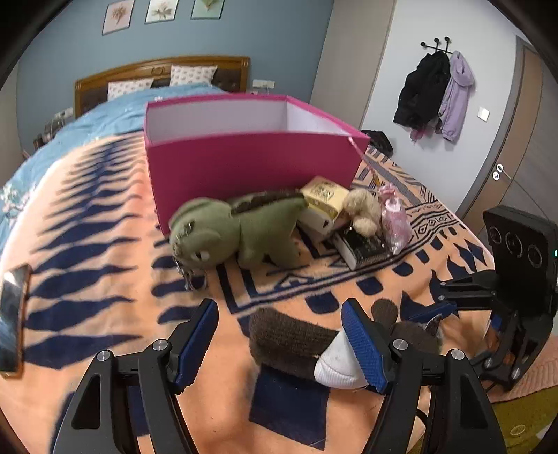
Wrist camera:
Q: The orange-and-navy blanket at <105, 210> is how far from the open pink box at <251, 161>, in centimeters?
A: about 20.5 cm
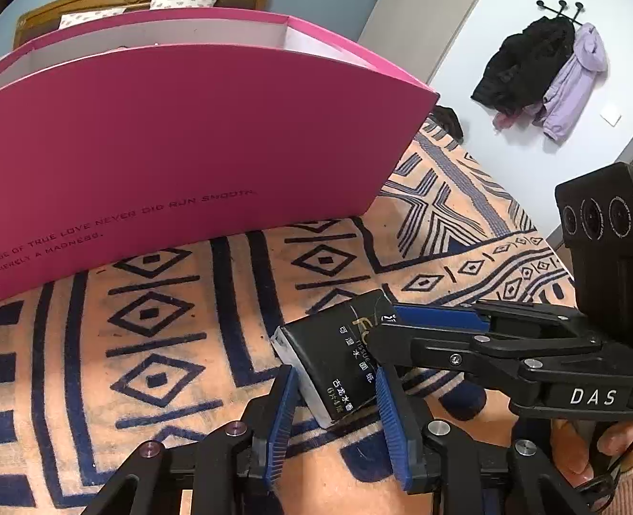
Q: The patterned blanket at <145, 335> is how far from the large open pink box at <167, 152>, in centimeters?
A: about 7.9 cm
